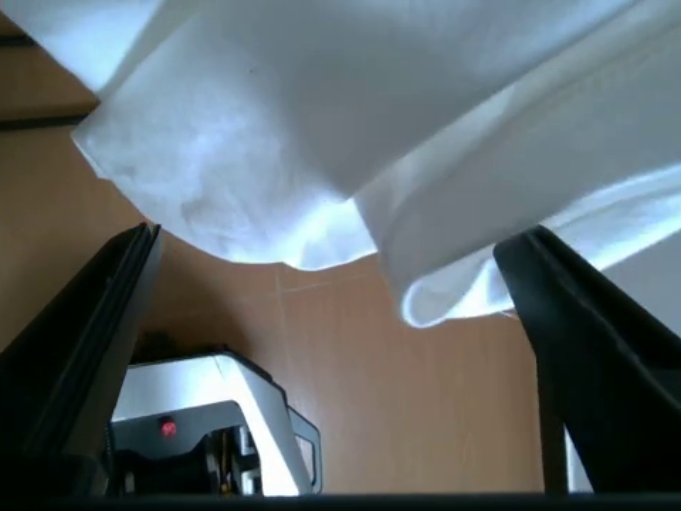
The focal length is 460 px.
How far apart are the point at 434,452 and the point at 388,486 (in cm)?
17.2

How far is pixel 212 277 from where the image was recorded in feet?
3.565

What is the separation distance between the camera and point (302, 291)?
1187mm

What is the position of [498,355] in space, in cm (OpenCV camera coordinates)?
(47.8, 30.5, 147.1)

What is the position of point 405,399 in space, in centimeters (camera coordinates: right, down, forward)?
(17.8, 40.4, 132.7)

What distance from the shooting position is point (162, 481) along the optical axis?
85.7 centimetres

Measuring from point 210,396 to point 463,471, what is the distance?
3.016 feet

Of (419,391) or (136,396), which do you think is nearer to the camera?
(136,396)

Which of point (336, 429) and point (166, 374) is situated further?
point (336, 429)

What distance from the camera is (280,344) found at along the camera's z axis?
45.73 inches

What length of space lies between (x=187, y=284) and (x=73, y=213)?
0.293 metres

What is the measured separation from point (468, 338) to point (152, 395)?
0.943m

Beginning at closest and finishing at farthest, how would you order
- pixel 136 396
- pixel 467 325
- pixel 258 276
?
pixel 136 396 → pixel 258 276 → pixel 467 325

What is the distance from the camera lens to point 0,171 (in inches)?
35.27

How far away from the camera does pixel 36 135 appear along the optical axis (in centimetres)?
91.8

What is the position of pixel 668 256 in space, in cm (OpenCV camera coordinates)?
(76.0, 0.2, 115.7)

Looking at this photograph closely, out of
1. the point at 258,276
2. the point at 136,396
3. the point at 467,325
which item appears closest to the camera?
the point at 136,396

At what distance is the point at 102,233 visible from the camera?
3.213 feet

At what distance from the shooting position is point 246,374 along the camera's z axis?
868 mm

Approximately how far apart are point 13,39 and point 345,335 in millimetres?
1008

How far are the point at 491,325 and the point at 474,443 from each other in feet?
1.175

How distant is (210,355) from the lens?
838 mm

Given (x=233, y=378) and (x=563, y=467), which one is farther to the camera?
(x=563, y=467)
